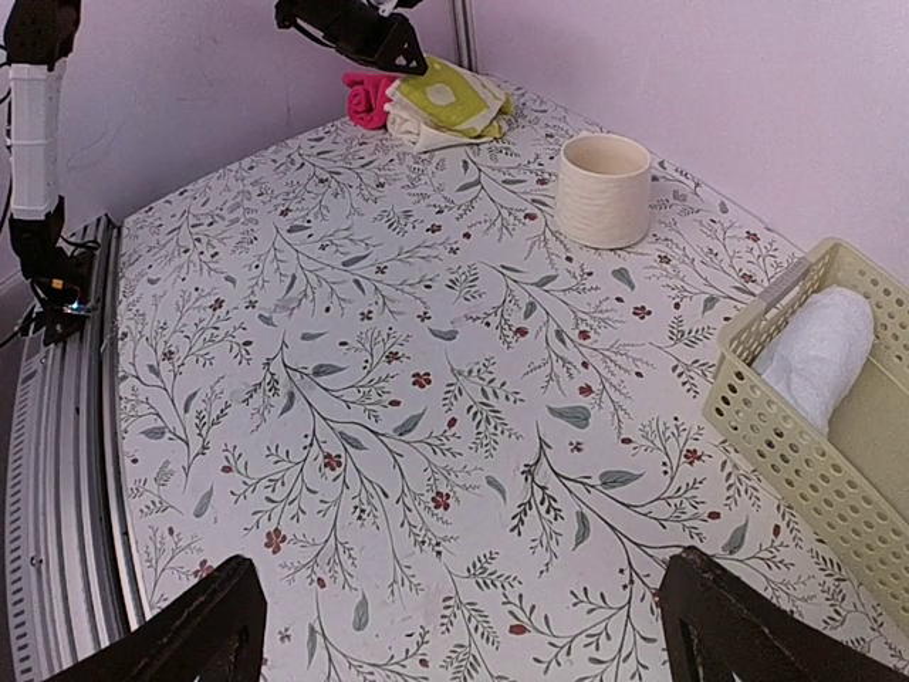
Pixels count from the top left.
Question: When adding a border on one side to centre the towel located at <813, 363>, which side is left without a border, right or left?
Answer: Left.

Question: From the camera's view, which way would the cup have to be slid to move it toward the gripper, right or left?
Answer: Left.

